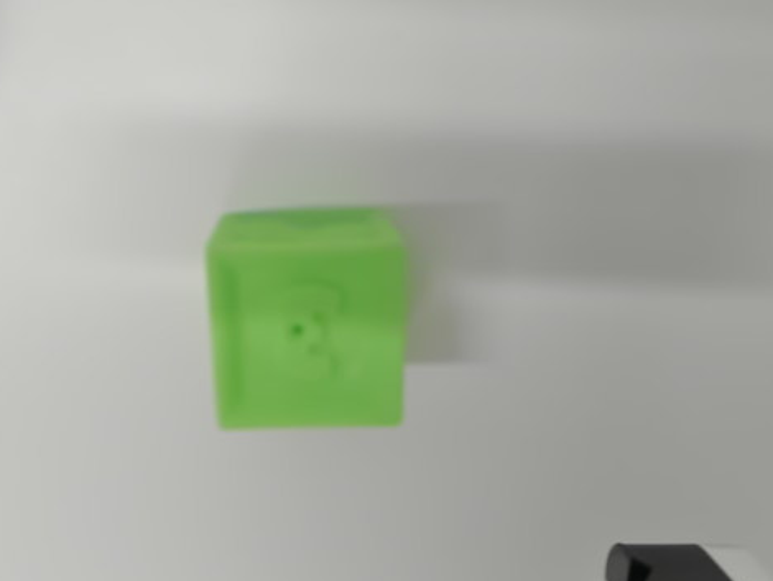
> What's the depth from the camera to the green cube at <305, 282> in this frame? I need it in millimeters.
about 225 millimeters
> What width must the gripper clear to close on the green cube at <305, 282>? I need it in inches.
about 2.1 inches
